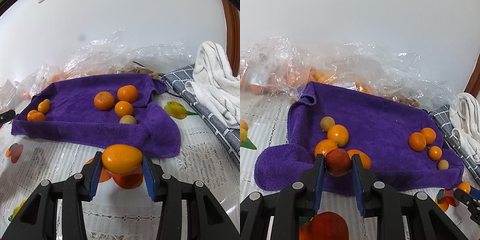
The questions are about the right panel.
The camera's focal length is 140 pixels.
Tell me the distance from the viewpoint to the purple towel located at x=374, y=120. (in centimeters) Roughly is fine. The camera is 31 cm from the purple towel located at x=374, y=120.
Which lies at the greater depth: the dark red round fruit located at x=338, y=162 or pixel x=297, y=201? The dark red round fruit located at x=338, y=162 sits farther back.
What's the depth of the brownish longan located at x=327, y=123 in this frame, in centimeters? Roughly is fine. It's about 22 cm away.
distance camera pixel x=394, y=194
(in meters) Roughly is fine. 0.07 m.
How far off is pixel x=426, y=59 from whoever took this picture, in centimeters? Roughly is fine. Roughly 45 cm.
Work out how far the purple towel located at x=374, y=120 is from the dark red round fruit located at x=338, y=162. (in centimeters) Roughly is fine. Around 21 cm.
